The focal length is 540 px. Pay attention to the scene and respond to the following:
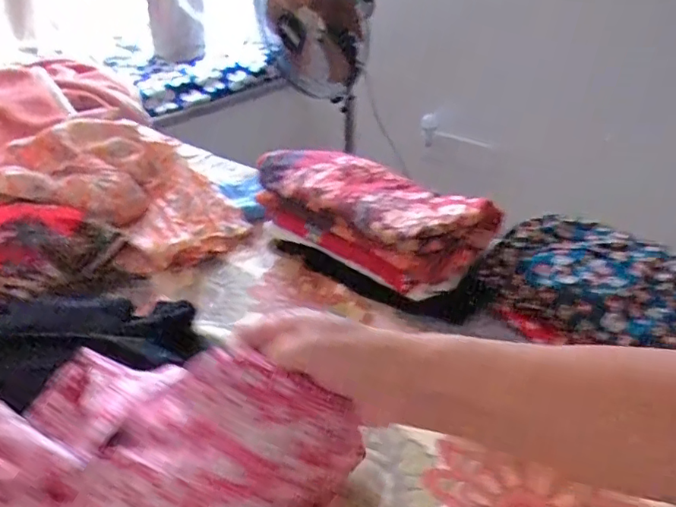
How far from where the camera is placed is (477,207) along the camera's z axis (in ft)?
2.124

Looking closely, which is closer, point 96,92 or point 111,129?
point 111,129

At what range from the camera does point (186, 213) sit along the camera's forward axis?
78.7 cm

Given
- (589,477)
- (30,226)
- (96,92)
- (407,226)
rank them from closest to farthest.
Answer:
(589,477) → (407,226) → (30,226) → (96,92)

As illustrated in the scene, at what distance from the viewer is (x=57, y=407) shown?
0.477 metres

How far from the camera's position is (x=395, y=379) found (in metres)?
0.352

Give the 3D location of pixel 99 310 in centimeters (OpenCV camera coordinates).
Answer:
(-26.4, 6.3, 59.8)

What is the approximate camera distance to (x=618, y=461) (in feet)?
1.076

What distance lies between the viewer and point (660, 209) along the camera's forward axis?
53.56 inches

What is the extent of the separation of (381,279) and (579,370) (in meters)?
0.337

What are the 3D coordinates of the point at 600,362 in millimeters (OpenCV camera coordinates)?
(168, 70, 347)

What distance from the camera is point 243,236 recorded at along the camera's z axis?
79.9 cm

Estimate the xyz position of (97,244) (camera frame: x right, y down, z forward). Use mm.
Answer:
(-307, -11, 691)

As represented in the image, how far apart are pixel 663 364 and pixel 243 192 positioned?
687 millimetres

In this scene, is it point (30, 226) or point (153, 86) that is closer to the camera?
point (30, 226)

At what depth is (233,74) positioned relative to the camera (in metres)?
1.620

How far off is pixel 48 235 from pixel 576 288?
624 mm

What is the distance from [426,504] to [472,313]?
0.780 ft

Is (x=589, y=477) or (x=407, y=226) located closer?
(x=589, y=477)

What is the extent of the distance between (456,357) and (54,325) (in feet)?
1.453

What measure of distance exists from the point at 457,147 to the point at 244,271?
1043 mm

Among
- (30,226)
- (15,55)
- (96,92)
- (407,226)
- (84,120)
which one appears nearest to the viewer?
(407,226)

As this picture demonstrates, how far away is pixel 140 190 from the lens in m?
0.786
